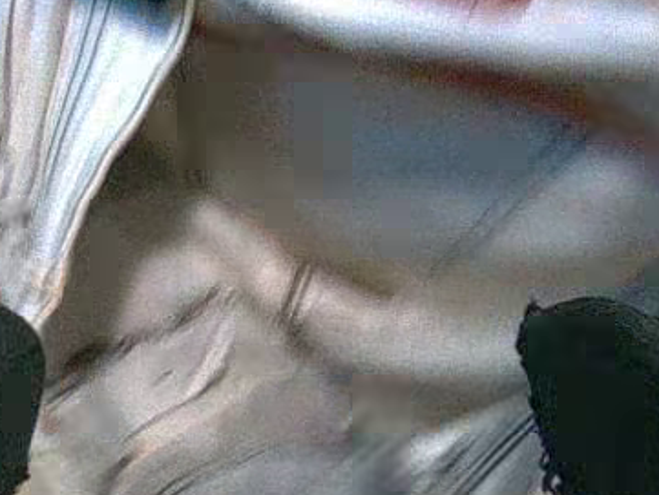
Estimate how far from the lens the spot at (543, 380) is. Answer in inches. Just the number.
4.0
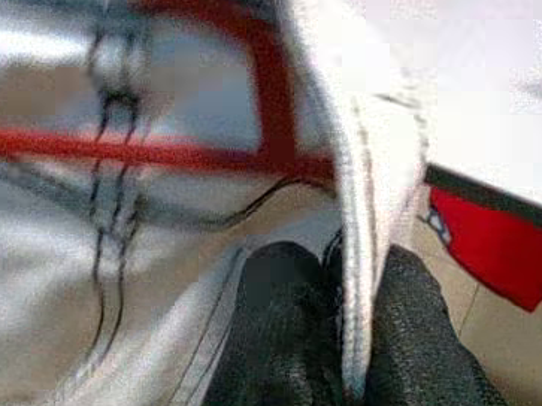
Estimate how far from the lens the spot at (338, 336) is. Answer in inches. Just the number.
2.6
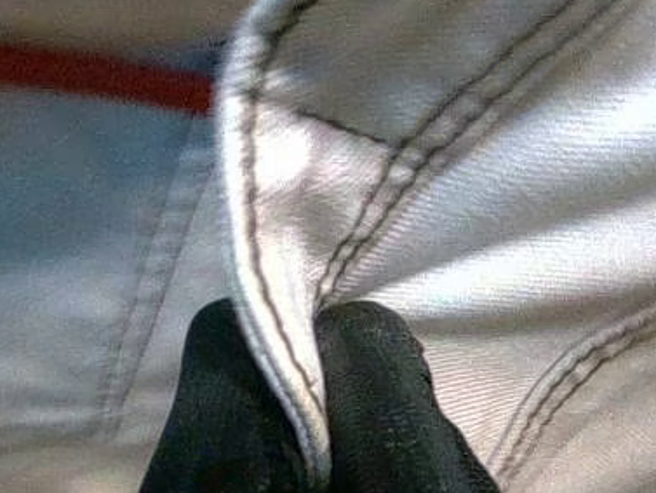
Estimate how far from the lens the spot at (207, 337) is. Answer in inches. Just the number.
2.7
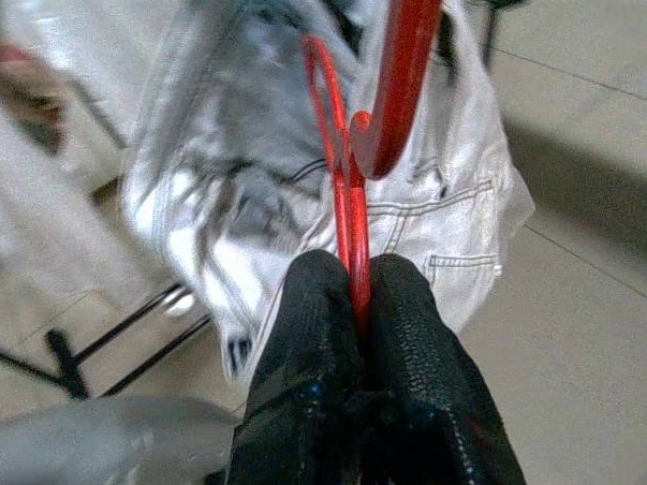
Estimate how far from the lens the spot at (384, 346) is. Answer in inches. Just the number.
2.6
